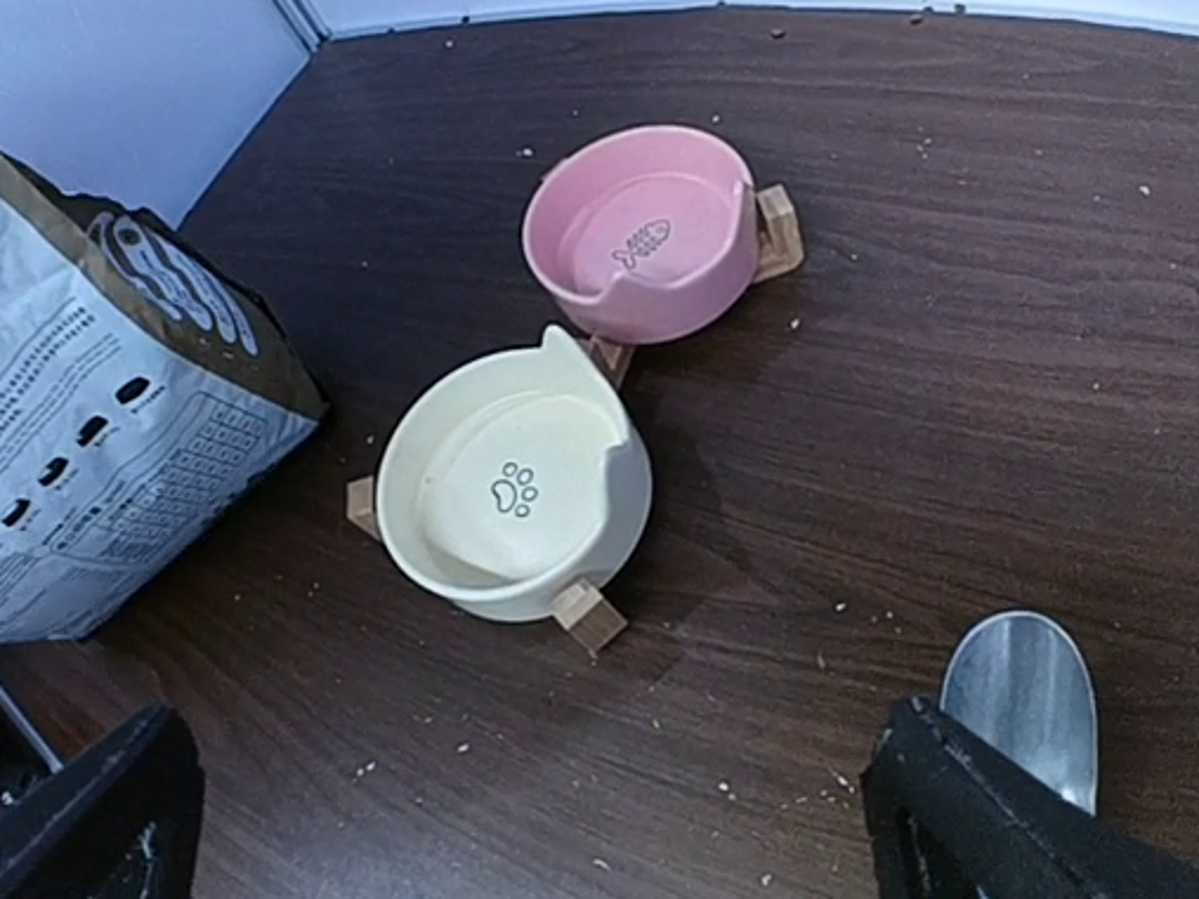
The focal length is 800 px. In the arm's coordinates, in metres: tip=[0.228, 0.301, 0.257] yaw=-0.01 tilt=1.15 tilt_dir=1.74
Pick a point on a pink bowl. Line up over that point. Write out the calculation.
Pink bowl: pixel (640, 232)
Spot straight below the gripper: (772, 831)
Offset right in the picture ~ -0.016 m
Offset up in the picture ~ 0.313 m
Picture right, in the arm's axes = (cos(yaw), sin(yaw)) = (cos(-0.01), sin(-0.01)) = (1.000, -0.010)
Picture up, in the arm's axes = (-sin(yaw), cos(yaw)) = (0.010, 1.000)
Move = offset right * picture right + offset up * picture up = -0.016 * (1.000, -0.010) + 0.313 * (0.010, 1.000) = (-0.013, 0.313) m
Target = tip + move = (0.228, 0.301) + (-0.013, 0.313) = (0.215, 0.614) m
Distance to move = sqrt((-0.013)**2 + 0.313**2) = 0.313 m
Lined up already (within 0.02 m)? 0.313 >= 0.02, so no
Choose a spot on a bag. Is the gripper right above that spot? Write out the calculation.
Bag: pixel (38, 397)
Spot straight below the gripper: (772, 831)
Offset right in the picture ~ -0.254 m
Offset up in the picture ~ 0.161 m
Picture right, in the arm's axes = (cos(yaw), sin(yaw)) = (cos(-0.01), sin(-0.01)) = (1.000, -0.010)
Picture up, in the arm's axes = (-sin(yaw), cos(yaw)) = (0.010, 1.000)
Move = offset right * picture right + offset up * picture up = -0.254 * (1.000, -0.010) + 0.161 * (0.010, 1.000) = (-0.252, 0.164) m
Target = tip + move = (0.228, 0.301) + (-0.252, 0.164) = (-0.024, 0.465) m
Distance to move = sqrt((-0.252)**2 + 0.164**2) = 0.301 m
Lined up (within 0.02 m)? 0.301 >= 0.02, so no
